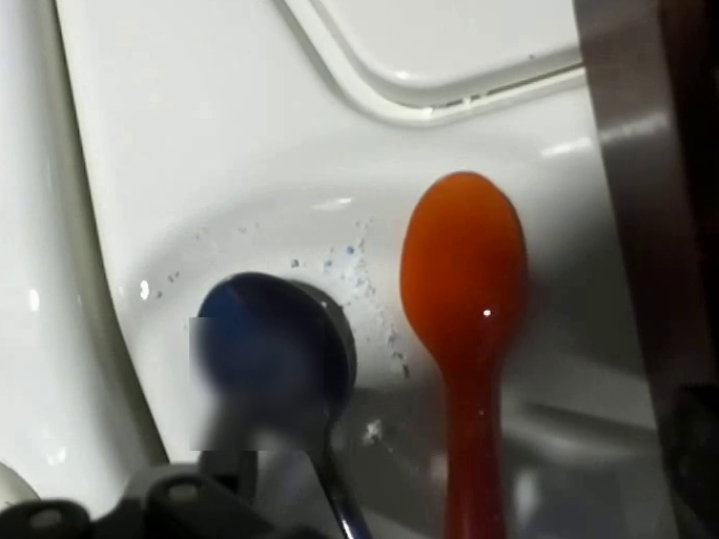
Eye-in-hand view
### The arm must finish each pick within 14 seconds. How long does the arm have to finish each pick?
It has 14 seconds to finish each pick.

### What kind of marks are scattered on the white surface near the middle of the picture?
Small bluish and grey specks

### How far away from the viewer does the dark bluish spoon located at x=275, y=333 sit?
195 millimeters

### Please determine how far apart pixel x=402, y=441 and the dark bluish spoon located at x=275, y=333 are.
53 millimeters

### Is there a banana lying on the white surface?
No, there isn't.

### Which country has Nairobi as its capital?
Kenya

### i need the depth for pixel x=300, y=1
229 millimeters

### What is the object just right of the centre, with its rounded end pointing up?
An orange-red spoon

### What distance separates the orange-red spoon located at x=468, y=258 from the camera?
196 millimeters

